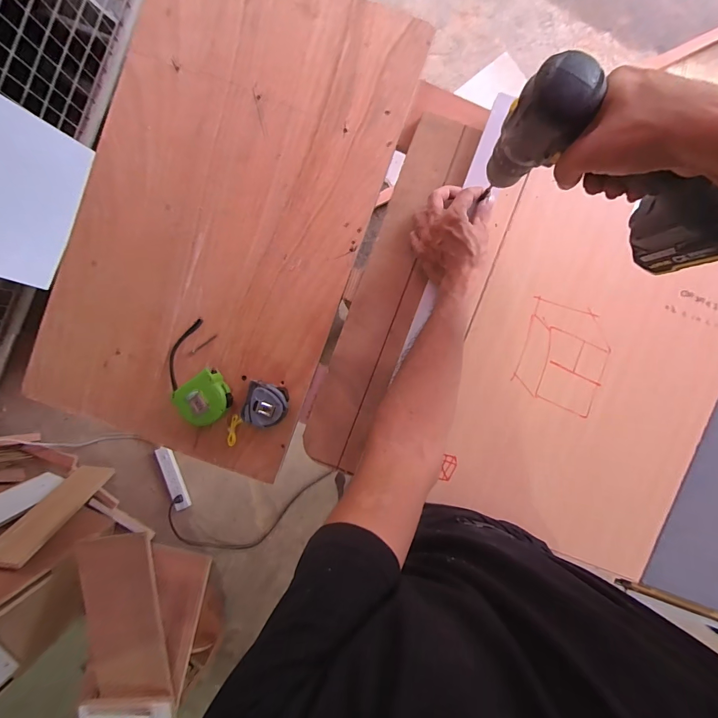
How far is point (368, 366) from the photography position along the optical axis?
0.557m

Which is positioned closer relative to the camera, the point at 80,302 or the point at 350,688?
the point at 350,688

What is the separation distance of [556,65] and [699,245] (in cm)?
19.0

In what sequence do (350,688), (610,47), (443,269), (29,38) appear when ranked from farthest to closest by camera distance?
(610,47) > (29,38) > (443,269) > (350,688)

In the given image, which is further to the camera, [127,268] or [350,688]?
[127,268]

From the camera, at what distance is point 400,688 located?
0.603ft

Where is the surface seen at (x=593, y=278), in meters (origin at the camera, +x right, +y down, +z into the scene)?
(0.356, -0.123, 0.540)

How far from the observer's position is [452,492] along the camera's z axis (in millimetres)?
563

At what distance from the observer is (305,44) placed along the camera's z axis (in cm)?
53.7

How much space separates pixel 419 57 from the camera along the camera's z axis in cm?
53.6

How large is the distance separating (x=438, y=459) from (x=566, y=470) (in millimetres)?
326

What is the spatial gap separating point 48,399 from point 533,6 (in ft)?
6.298

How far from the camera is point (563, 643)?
0.700ft

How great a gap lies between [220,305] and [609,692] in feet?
1.861

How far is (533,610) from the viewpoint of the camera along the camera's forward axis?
24.5cm

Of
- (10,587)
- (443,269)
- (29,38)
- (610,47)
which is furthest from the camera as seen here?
(610,47)

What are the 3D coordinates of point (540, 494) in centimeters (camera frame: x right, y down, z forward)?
(28.8, 21.5, 56.6)

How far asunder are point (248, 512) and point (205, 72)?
1291 mm

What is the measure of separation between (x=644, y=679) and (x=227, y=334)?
55.3cm

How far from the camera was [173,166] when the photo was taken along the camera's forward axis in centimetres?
53.7

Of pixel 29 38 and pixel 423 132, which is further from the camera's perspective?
pixel 29 38

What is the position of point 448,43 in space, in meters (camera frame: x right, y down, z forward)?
(0.353, -1.244, 1.408)

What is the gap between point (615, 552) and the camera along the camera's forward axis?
0.564 metres
